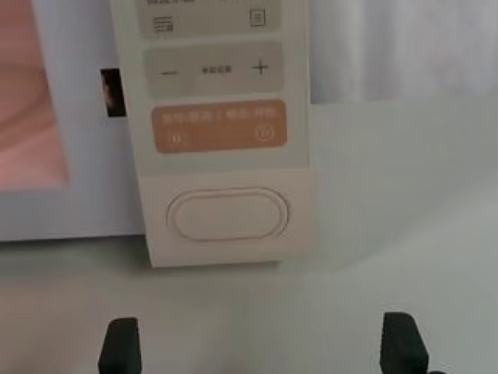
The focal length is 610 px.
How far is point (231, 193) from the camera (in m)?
0.287
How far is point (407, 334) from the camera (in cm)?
16.2
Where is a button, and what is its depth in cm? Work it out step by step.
Pixel: (210, 216)
Endpoints: (168, 217), (289, 213)
Apparent size = sqrt((289 - 168)^2 + (217 - 213)^2) = 121 px
Actual size ≈ 5.8 cm
Distance from the camera = focal length * actual size / apparent size = 610 * 5.8 / 121 = 29.2 cm
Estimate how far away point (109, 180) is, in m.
0.285
